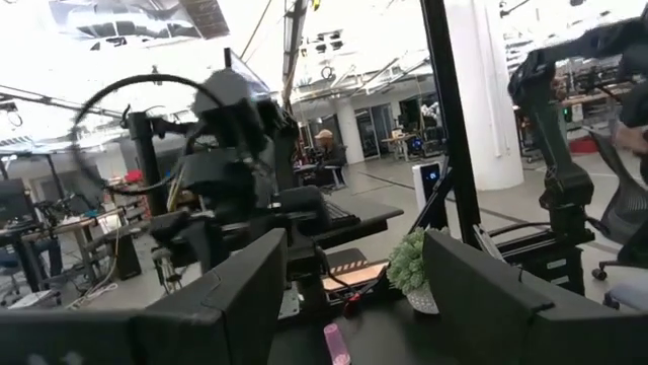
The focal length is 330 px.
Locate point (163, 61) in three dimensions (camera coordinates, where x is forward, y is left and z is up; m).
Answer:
(4.229, 2.124, 1.612)

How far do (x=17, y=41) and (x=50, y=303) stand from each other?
109.73 inches

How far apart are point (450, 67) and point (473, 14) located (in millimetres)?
3466

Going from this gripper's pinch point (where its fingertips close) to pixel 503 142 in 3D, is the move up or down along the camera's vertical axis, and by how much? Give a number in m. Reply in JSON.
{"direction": "up", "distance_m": 0.502}

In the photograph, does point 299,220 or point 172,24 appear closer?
point 299,220

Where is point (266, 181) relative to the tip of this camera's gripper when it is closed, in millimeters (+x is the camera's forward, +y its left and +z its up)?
(264, 78, 23)

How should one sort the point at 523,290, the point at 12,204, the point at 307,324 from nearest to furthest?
the point at 523,290, the point at 307,324, the point at 12,204

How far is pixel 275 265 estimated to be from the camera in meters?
0.089

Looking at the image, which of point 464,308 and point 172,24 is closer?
point 464,308

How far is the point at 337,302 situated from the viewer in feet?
2.236

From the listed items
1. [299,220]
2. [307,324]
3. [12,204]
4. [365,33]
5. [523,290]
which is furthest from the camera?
[365,33]

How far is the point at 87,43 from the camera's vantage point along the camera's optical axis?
368.0cm

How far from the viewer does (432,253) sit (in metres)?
0.097

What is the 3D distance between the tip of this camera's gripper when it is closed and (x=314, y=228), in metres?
0.243

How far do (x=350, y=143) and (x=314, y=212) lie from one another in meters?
5.374

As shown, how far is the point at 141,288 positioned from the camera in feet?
11.640

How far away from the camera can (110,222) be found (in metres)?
3.967

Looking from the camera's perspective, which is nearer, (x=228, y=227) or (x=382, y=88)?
(x=228, y=227)

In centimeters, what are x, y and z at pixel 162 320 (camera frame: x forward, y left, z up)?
(4.0, 2.0, -1.7)

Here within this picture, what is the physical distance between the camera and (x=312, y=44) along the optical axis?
17.344ft

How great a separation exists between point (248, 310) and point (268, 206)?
29.0 cm

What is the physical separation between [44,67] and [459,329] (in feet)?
16.720

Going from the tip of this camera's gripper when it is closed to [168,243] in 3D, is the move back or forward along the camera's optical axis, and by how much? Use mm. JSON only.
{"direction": "forward", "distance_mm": 251}

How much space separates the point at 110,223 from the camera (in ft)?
13.022

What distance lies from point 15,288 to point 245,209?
4.743 meters

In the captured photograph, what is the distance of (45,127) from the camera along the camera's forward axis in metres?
4.228

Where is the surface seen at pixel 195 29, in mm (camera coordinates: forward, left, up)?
(3842, 1547, 1835)
